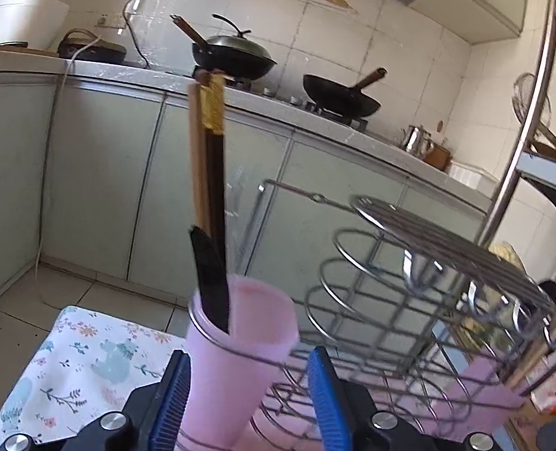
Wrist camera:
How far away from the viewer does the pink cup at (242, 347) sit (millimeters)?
approximately 156 mm
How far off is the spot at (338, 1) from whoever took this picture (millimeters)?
approximately 1309 mm
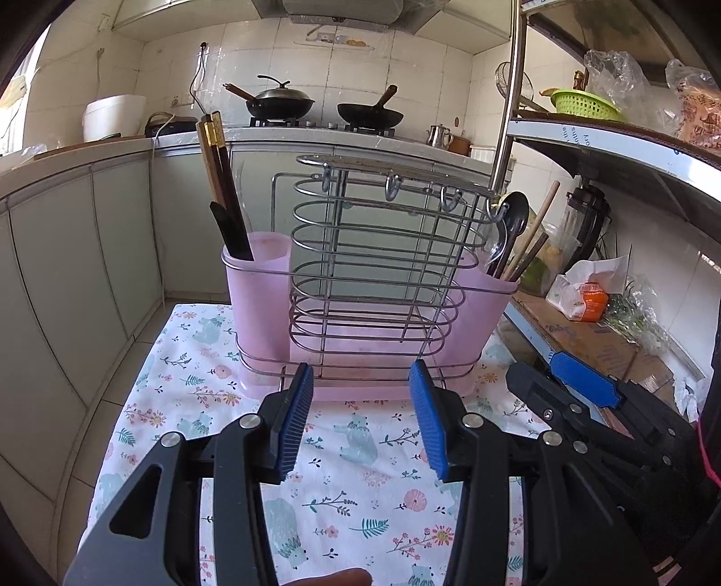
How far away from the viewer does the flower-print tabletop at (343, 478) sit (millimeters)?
approximately 212 mm
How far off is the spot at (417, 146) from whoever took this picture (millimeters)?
approximately 938 mm
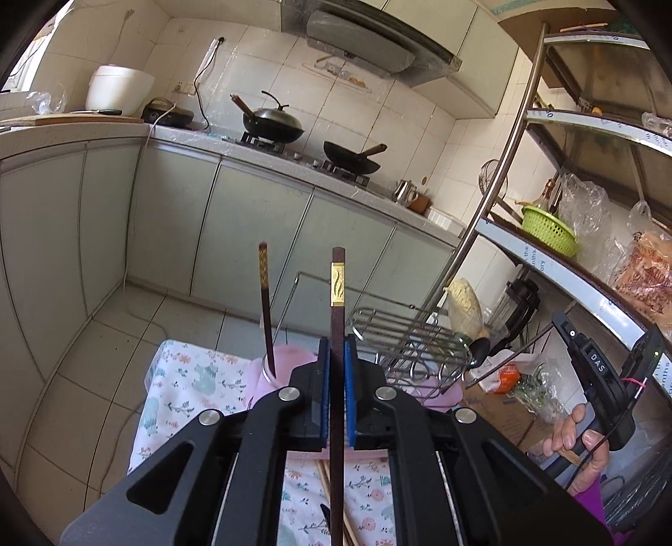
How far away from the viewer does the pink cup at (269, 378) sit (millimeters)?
approximately 227 mm
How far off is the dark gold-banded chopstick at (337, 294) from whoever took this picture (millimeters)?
approximately 129 mm
